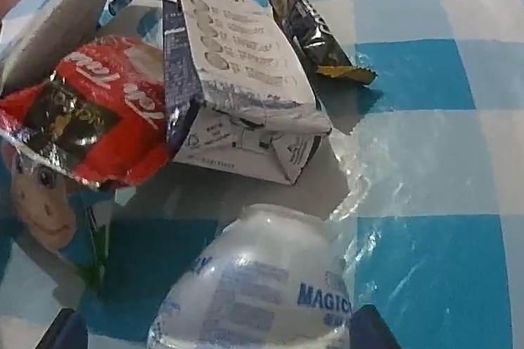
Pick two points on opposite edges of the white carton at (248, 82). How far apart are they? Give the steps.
Actual span ≈ 6.3 cm
Opposite edges: (165, 65), (315, 96)
Span in pixels = √((315 − 165)² + (96 − 65)²) = 153 px
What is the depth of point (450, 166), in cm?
16.1
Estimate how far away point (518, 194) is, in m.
0.14
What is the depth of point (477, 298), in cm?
12.8
